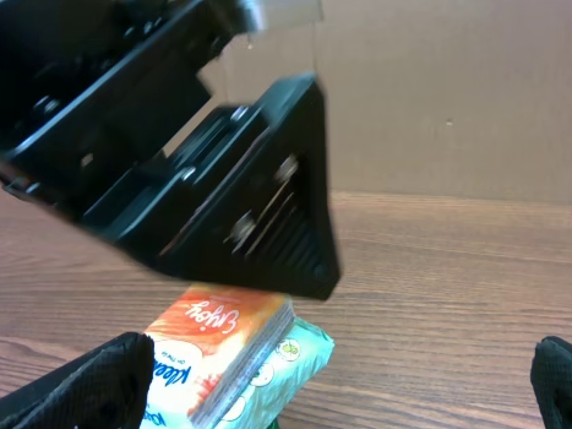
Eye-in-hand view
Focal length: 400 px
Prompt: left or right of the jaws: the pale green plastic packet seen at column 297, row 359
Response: left

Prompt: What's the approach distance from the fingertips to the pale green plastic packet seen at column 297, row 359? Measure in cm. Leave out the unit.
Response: 8

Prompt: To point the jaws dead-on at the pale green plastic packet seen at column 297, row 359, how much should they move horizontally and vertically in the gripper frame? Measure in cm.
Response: left: 2, down: 8

